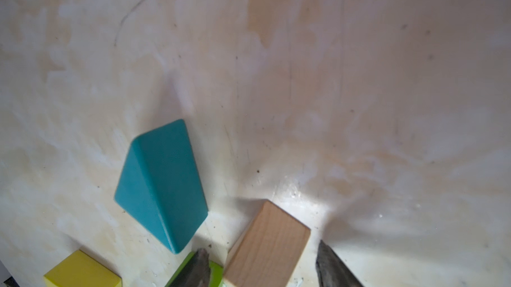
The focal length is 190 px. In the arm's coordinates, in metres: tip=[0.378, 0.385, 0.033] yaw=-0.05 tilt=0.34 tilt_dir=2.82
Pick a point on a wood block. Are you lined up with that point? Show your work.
Wood block: at (266, 255)
Where the gripper would land: (264, 257)
Gap right in the image: about 0.004 m
Gap up in the image: about 0.010 m
Image right, in the arm's axes = (cos(yaw), sin(yaw)) = (cos(-0.05), sin(-0.05)) = (0.999, -0.050)
Image up, in the arm's axes = (-sin(yaw), cos(yaw)) = (0.050, 0.999)
Move = gap right * image right + gap up * image up = 0.004 * (0.999, -0.050) + 0.010 * (0.050, 0.999) = (0.004, 0.010) m
New position = tip + move = (0.378, 0.385) + (0.004, 0.010) = (0.382, 0.395) m
Length of the move = sqrt(0.004^2 + 0.010^2) = 0.011 m
Lined up (within 0.02 m)? 0.011 < 0.02, so yes
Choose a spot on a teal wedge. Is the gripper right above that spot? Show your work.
Teal wedge: at (163, 186)
Where the gripper would land: (264, 257)
Gap right in the image: about -0.043 m
Gap up in the image: about 0.037 m
Image right, in the arm's axes = (cos(yaw), sin(yaw)) = (cos(-0.05), sin(-0.05)) = (0.999, -0.050)
Image up, in the arm's axes = (-sin(yaw), cos(yaw)) = (0.050, 0.999)
Move = gap right * image right + gap up * image up = -0.043 * (0.999, -0.050) + 0.037 * (0.050, 0.999) = (-0.041, 0.039) m
New position = tip + move = (0.378, 0.385) + (-0.041, 0.039) = (0.337, 0.424) m
Length of the move = sqrt((-0.041)^2 + 0.039^2) = 0.057 m
Lined up (within 0.02 m)? 0.057 >= 0.02, so no
